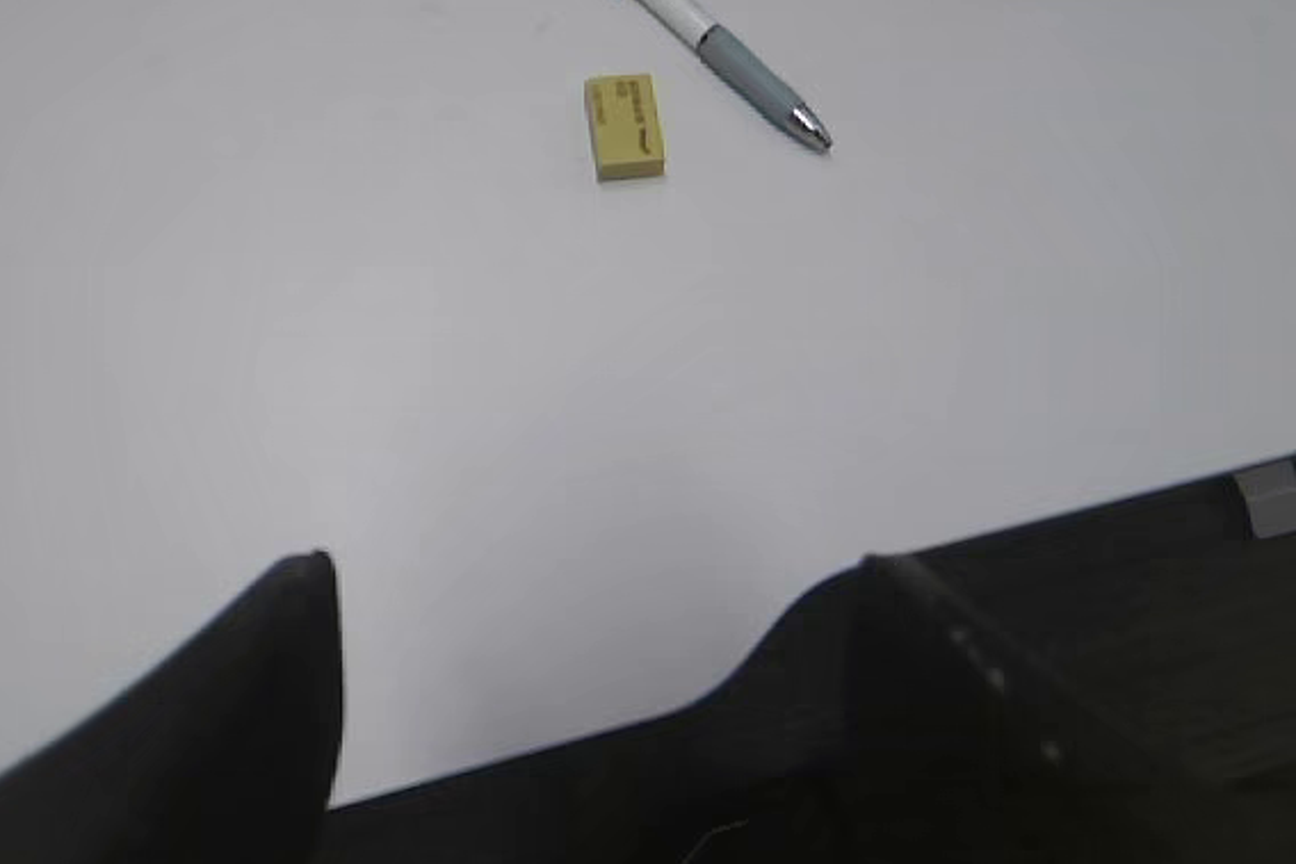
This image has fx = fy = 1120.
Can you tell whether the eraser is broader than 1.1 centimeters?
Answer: yes
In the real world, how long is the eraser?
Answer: approx. 3 centimeters
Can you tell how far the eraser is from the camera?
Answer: approx. 35 centimeters
